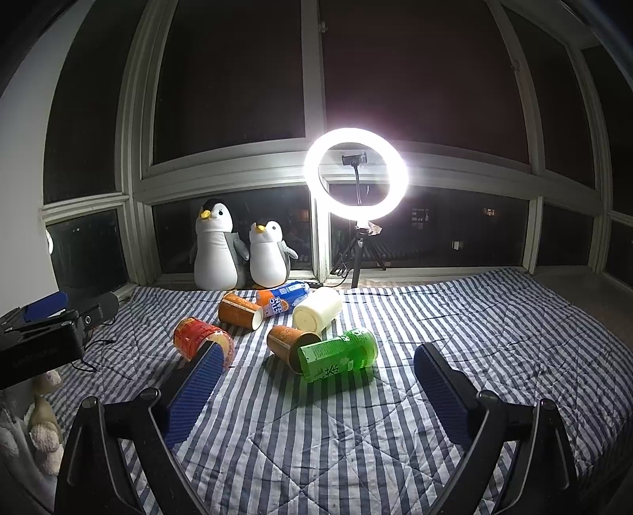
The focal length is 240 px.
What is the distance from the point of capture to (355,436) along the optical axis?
0.268 meters

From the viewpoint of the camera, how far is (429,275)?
0.826 metres

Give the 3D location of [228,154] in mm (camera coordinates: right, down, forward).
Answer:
(-295, -396, 700)

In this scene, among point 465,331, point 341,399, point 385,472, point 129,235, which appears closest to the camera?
point 385,472

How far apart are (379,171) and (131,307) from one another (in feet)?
2.971

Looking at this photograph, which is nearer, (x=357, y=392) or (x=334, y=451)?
(x=334, y=451)

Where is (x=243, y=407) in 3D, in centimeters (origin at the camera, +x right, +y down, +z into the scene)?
(-11.3, 20.0, 31.8)

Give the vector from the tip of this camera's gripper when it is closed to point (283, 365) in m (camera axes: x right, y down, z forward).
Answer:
(-0.063, 0.128, 0.288)

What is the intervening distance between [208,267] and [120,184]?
55.3 centimetres

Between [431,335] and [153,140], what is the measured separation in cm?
113.0

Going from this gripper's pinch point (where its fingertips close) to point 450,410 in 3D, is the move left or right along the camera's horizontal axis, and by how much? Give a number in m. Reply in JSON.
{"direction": "right", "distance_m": 0.049}

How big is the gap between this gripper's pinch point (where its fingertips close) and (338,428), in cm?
23.3

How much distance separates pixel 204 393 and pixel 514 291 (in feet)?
2.583

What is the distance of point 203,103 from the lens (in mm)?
653

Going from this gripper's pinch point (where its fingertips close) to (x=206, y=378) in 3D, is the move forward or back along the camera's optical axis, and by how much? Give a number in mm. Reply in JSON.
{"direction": "back", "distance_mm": 33}

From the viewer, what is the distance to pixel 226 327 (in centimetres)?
53.9

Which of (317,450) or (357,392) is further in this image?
(357,392)

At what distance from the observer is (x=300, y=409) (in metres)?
0.320

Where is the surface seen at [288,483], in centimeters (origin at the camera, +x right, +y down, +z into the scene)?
(-3.3, 23.9, 20.2)

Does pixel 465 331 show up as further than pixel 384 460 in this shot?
Yes

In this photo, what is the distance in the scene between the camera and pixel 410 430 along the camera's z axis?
10.40 inches

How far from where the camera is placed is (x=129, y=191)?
0.720m

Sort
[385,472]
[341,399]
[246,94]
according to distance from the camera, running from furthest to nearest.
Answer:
[246,94] → [341,399] → [385,472]

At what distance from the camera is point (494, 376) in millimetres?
322

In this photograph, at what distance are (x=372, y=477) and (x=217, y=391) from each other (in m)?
0.272

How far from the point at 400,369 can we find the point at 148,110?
1190 mm

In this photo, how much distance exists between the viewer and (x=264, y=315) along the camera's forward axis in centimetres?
56.3
